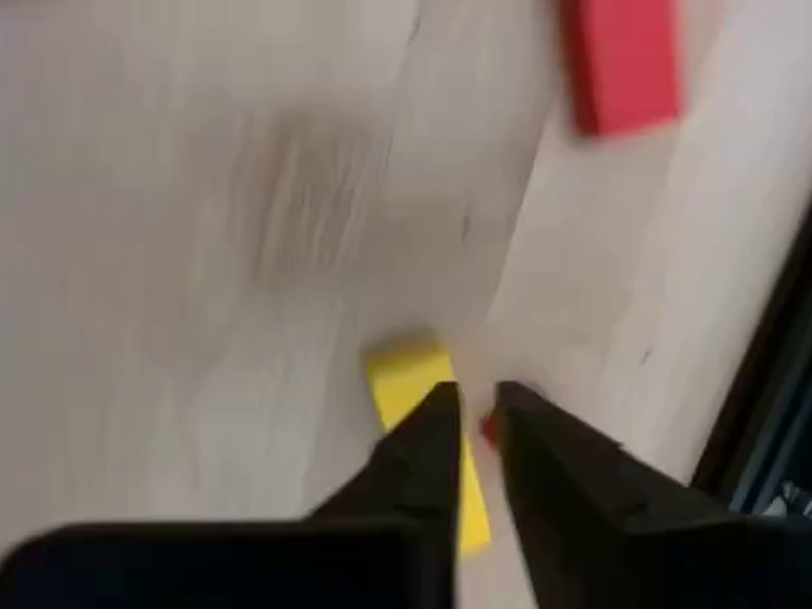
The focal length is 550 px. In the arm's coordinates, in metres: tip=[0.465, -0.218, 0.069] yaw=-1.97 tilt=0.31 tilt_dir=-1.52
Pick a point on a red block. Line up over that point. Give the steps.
Red block: at (618, 31)
Where the gripper would land: (397, 317)
Offset right in the image ~ 0.059 m
Offset up in the image ~ 0.084 m
Image right, in the arm's axes = (cos(yaw), sin(yaw)) = (cos(-1.97), sin(-1.97)) = (-0.389, -0.921)
Image up, in the arm's axes = (-sin(yaw), cos(yaw)) = (0.921, -0.389)
Move = offset right * image right + offset up * image up = 0.059 * (-0.389, -0.921) + 0.084 * (0.921, -0.389) = (0.054, -0.087) m
Target = tip + move = (0.465, -0.218) + (0.054, -0.087) = (0.519, -0.305) m
Distance to move = sqrt(0.054**2 + (-0.087)**2) = 0.102 m
Lined up already (within 0.02 m)? 0.102 >= 0.02, so no
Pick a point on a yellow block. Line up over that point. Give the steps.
Yellow block: at (408, 371)
Where the gripper would land: (397, 317)
Offset right in the image ~ 0.000 m
Offset up in the image ~ -0.014 m
Image right, in the arm's axes = (cos(yaw), sin(yaw)) = (cos(-1.97), sin(-1.97)) = (-0.389, -0.921)
Image up, in the arm's axes = (-sin(yaw), cos(yaw)) = (0.921, -0.389)
Move = offset right * image right + offset up * image up = 0.000 * (-0.389, -0.921) + (-0.014) * (0.921, -0.389) = (-0.013, 0.005) m
Target = tip + move = (0.465, -0.218) + (-0.013, 0.005) = (0.452, -0.213) m
Distance to move = sqrt((-0.013)**2 + 0.005**2) = 0.014 m
Lined up already (within 0.02 m)? 0.014 < 0.02, so yes
